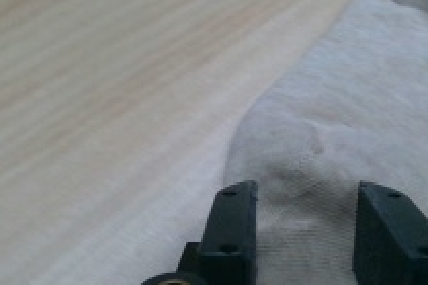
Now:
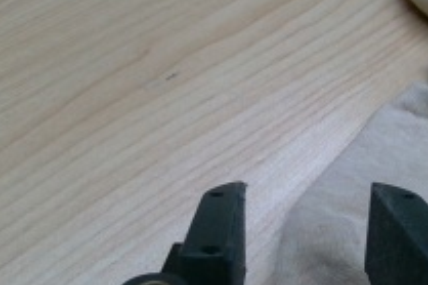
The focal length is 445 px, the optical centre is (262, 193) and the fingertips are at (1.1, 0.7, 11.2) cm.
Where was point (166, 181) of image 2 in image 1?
[94, 81]
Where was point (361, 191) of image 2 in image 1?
[329, 92]
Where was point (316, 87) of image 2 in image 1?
out of view
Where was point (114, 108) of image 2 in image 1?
[38, 0]
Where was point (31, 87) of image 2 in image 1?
out of view
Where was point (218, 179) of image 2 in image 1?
[155, 81]
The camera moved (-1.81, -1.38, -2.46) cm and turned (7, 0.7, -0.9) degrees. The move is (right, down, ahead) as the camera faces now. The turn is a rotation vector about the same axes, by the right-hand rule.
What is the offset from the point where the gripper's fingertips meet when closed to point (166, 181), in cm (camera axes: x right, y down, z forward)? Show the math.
In image 1: (94, 81)
Lens distortion: small
With the camera's turn undone = (94, 81) rotated by (-7, -0.7, 0.9) degrees = (93, 134)
Parallax in x = 93 − 166 = -73 px
Pixels from centre = 93 − 262 = -169 px
Depth = (focal length × move right − pixels from centre × move ahead) / parallax = (445 × (-1.81) − (-169) × (-2.46)) / (-73) = (-805.45 − 415.74) / (-73) = -1221.19 / (-73) = 16.7 cm
Right of the camera = (x − centre x) × depth / focal length = (166 − 262) × 16.7 / 445 = -3.6 cm
Down from the camera = (y − centre y) × depth / focal length = (181 − 193) × 16.7 / 445 = -0.5 cm
From the fingertips = (right, down, depth) − fingertips = (-3.6, -0.5, 16.7) − (1.1, 0.7, 11.2) = (-4.7, -1.2, 5.5) cm
If I closed now, would that point be between the fingertips? no
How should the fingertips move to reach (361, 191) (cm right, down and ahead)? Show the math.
In image 1: (329, 92)
Lens distortion: small
With the camera's turn undone = (329, 92) rotated by (-7, -0.7, 0.9) degrees = (323, 149)
Parallax in y = 149 − 191 = -42 px
Pixels from centre = 149 − 193 = -44 px
Depth = (focal length × move down − pixels from centre × move ahead) / parallax = (445 × (-1.38) − (-44) × (-2.46)) / (-42) = (-614.1 − 108.24) / (-42) = -722.34 / (-42) = 17.2 cm
Right of the camera = (x − centre x) × depth / focal length = (361 − 262) × 17.2 / 445 = 3.8 cm
Down from the camera = (y − centre y) × depth / focal length = (191 − 193) × 17.2 / 445 = -0.1 cm
From the fingertips = (right, down, depth) − fingertips = (3.8, -0.1, 17.2) − (1.1, 0.7, 11.2) = (2.7, -0.8, 6.0) cm
If I closed now, would that point be between the fingertips? no
